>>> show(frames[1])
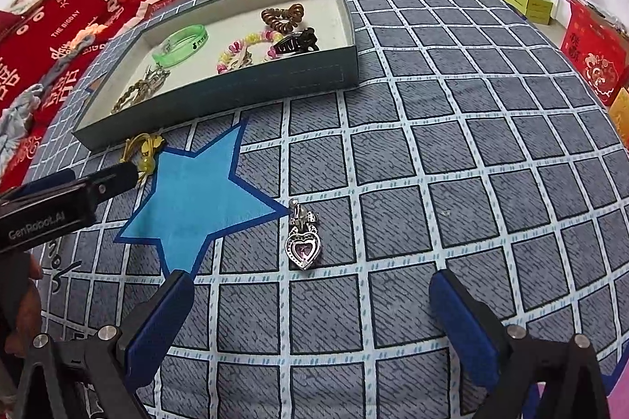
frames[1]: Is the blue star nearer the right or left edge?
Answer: left
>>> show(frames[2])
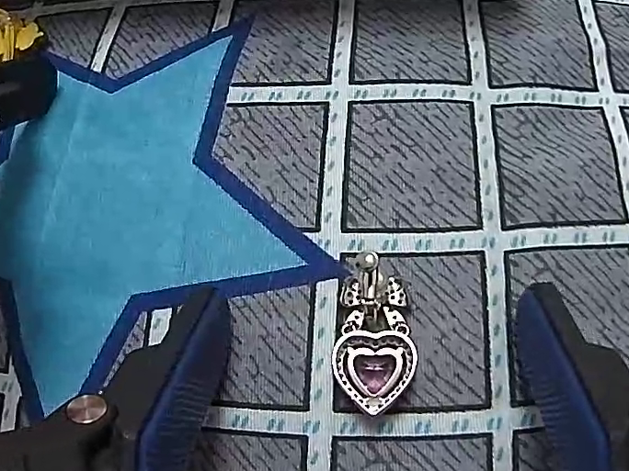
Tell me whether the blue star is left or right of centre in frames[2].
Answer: left
